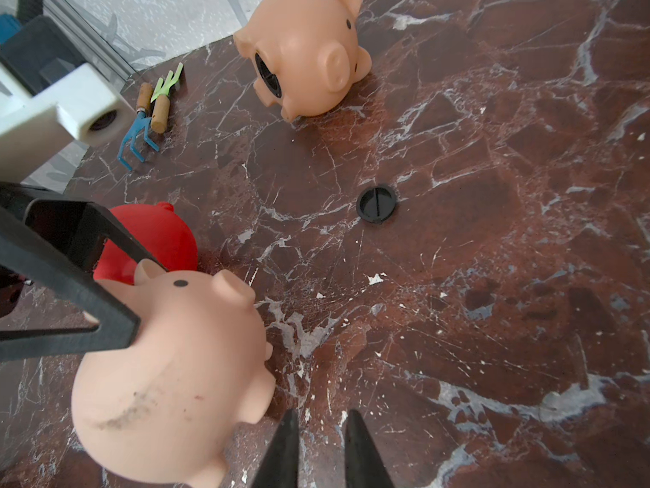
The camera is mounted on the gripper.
Prompt: How wide should I open the fingers to get around the lone black plug near (376, 203)?
A) 3.6 cm
B) 1.8 cm
Response: A) 3.6 cm

Prompt: Could you estimate how far the lone black plug near (376, 203) is from the camera?
A) 49.4 cm
B) 95.1 cm
C) 25.7 cm
D) 183.0 cm
Response: C) 25.7 cm

